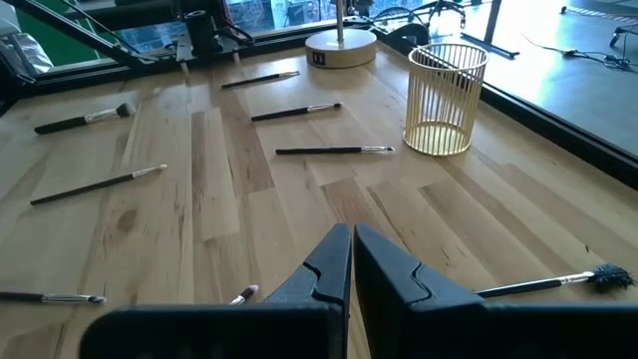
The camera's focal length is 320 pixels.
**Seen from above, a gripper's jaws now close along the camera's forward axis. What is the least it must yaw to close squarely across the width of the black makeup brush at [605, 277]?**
Approximately 8 degrees

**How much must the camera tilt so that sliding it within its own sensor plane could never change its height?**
Approximately 51 degrees

